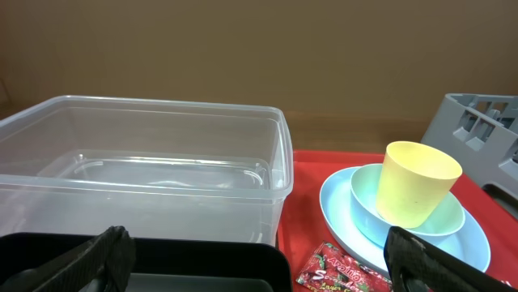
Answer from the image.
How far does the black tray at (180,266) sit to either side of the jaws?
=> left 0.074 m
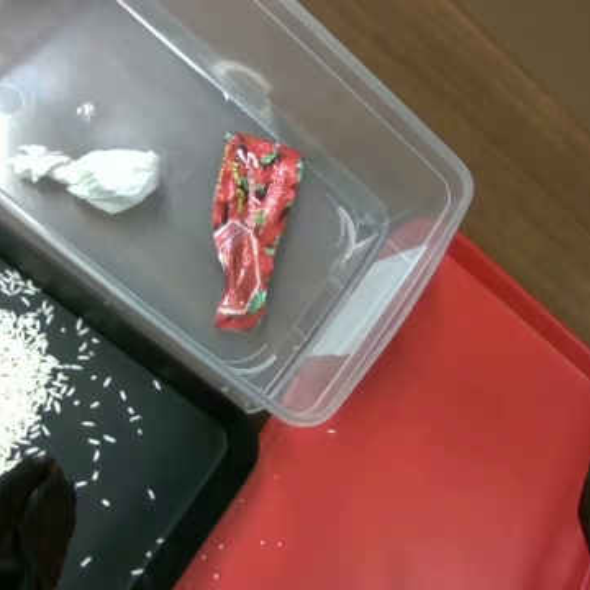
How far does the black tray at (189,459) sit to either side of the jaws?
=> left 0.082 m
